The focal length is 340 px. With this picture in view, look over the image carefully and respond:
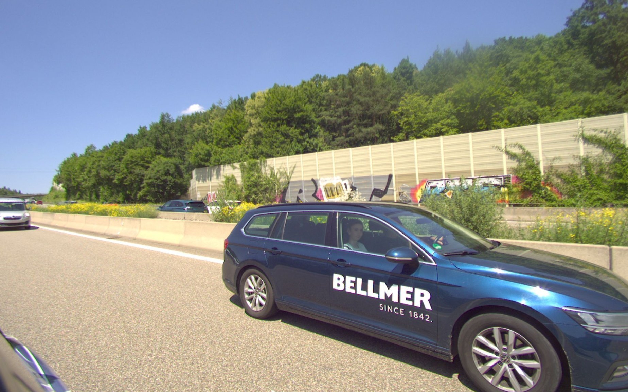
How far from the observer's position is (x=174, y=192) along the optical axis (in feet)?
191

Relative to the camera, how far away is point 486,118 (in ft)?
106

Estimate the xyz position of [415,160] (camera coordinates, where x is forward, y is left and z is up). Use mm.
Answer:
(26684, -7888, 2700)

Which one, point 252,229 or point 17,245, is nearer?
point 252,229

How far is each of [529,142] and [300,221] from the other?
22.6 meters

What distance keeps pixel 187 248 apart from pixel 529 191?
21.2 m

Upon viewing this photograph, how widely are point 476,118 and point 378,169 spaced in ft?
40.9

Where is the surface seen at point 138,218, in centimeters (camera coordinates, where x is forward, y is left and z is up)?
(1506, 790, -96)

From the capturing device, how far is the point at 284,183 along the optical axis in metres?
36.2

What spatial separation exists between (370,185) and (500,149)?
33.5 ft

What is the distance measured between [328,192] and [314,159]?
11.8 ft

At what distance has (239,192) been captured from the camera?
136ft

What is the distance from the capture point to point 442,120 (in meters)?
33.6

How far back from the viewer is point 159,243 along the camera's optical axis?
1181 centimetres

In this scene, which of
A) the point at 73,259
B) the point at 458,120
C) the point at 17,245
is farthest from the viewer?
the point at 458,120

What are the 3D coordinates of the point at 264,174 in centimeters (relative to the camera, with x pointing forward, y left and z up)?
(3810, 555, 240)

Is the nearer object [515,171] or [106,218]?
[106,218]

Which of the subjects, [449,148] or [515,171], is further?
[449,148]

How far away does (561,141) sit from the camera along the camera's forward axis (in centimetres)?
2079

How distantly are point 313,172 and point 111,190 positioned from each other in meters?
65.7

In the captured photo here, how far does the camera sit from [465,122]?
1329 inches

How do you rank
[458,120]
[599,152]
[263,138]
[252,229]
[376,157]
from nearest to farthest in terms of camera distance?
[252,229] < [599,152] < [376,157] < [458,120] < [263,138]

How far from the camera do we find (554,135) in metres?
21.0
